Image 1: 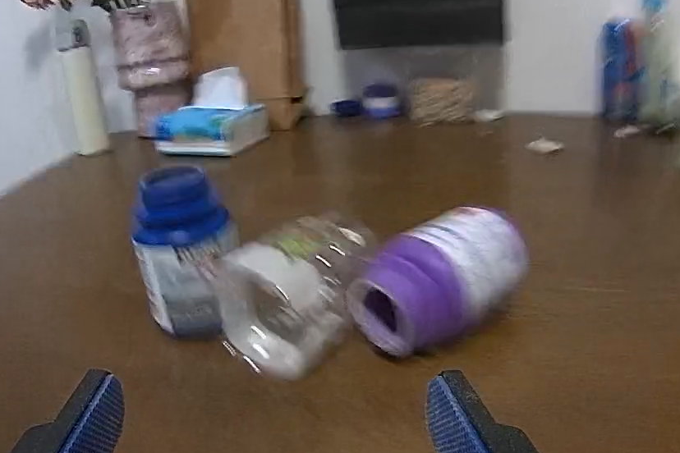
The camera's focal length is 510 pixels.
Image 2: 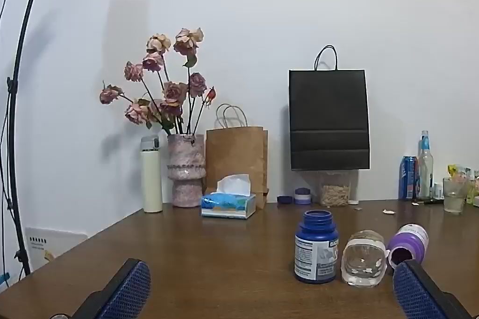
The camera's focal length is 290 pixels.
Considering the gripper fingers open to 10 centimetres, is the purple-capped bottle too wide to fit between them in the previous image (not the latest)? nope
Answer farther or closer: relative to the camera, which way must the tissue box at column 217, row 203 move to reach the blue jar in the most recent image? closer
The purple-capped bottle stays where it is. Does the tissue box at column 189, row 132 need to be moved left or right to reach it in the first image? right
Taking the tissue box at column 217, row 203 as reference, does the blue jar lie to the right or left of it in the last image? right
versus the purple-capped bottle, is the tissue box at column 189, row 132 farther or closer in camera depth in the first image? farther
